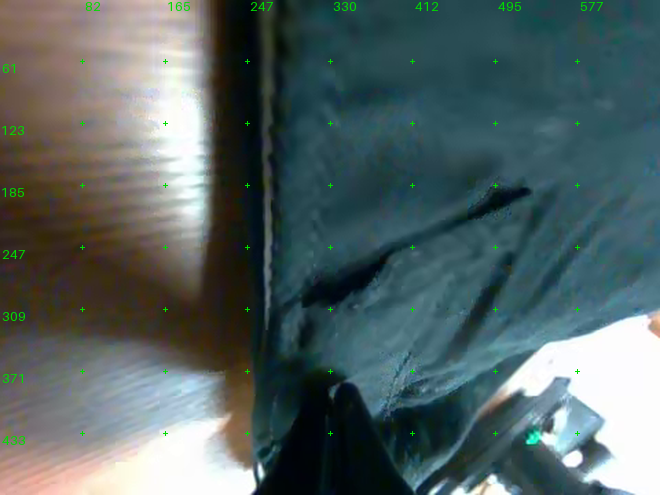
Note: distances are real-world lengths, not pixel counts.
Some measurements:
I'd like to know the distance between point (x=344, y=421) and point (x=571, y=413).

46.4 cm

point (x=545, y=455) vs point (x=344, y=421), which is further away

point (x=545, y=455)

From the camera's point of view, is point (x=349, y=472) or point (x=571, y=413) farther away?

point (x=571, y=413)

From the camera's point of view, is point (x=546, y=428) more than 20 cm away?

yes

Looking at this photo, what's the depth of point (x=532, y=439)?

39.8 cm

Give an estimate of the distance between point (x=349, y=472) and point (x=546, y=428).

43.6 cm

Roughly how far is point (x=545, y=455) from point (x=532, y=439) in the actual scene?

1.6 cm

